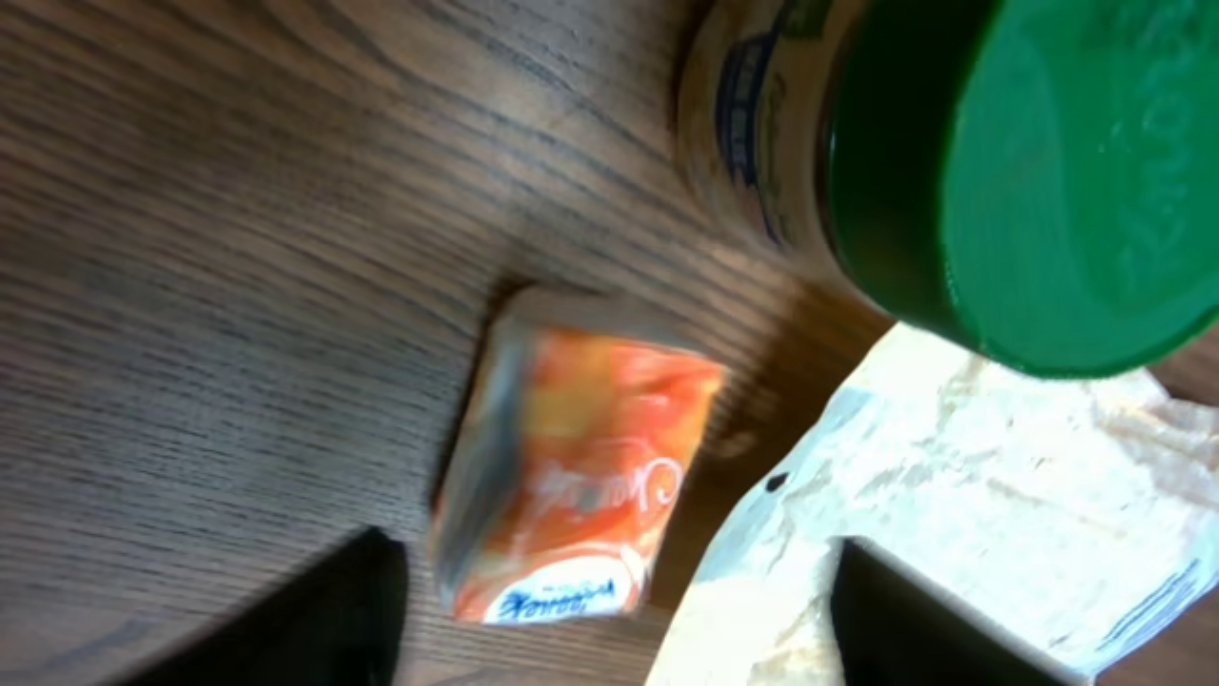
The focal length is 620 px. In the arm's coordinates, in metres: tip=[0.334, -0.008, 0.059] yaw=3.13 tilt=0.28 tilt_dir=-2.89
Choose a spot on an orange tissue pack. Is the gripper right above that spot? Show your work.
Orange tissue pack: pixel (595, 387)
Where the gripper would land: (568, 469)
Offset right in the picture ~ 0.007 m
Offset up in the picture ~ 0.014 m
Picture right, in the arm's axes = (cos(yaw), sin(yaw)) = (cos(3.13), sin(3.13)) = (-1.000, 0.012)
Picture up, in the arm's axes = (-sin(yaw), cos(yaw)) = (-0.012, -1.000)
Move = offset right * picture right + offset up * picture up = 0.007 * (-1.000, 0.012) + 0.014 * (-0.012, -1.000) = (-0.007, -0.014) m
Target = tip + move = (0.334, -0.008) + (-0.007, -0.014) = (0.327, -0.022) m
Distance to move = sqrt((-0.007)**2 + (-0.014)**2) = 0.016 m
Lined up (within 0.02 m)? 0.016 < 0.02, so yes
